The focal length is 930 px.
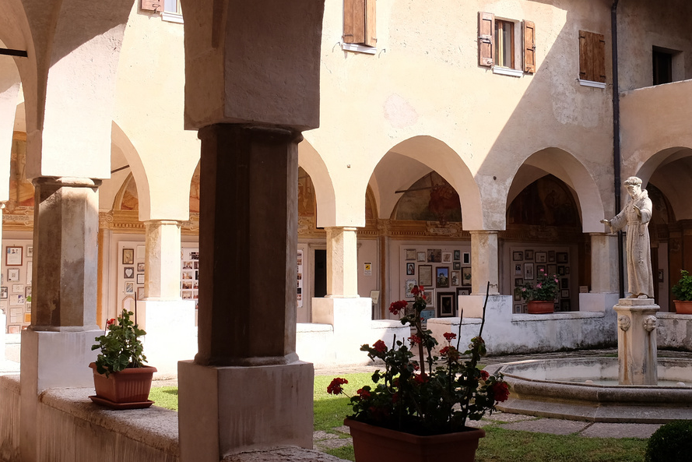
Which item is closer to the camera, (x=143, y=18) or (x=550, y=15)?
(x=143, y=18)

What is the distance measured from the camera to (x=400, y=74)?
51.2 ft

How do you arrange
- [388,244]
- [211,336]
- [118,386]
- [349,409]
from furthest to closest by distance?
[388,244] → [349,409] → [118,386] → [211,336]

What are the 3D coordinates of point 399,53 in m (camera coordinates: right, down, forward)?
(0.91, -2.99, 15.59)

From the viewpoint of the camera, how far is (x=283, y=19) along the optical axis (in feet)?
14.0

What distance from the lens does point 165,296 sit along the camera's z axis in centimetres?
1378

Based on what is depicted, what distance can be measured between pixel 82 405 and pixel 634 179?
748cm

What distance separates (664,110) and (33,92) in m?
12.9

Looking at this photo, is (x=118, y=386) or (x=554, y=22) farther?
(x=554, y=22)

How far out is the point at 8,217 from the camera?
17263mm

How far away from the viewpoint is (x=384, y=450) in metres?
3.19

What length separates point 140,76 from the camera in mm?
13912

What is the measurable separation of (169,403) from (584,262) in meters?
15.7

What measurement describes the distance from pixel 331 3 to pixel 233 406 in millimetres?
11509

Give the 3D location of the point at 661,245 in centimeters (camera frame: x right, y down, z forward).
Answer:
(766, 36, 2219)

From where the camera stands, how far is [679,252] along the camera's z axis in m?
21.9

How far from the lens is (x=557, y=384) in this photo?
983 centimetres

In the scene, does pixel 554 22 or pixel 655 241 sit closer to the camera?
pixel 554 22

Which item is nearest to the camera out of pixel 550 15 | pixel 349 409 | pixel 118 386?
pixel 118 386

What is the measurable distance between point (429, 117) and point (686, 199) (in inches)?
348

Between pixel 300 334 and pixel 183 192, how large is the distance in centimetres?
278

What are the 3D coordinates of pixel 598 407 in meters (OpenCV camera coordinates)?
(2.57, 1.79, 9.35)

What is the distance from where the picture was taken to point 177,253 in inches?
551
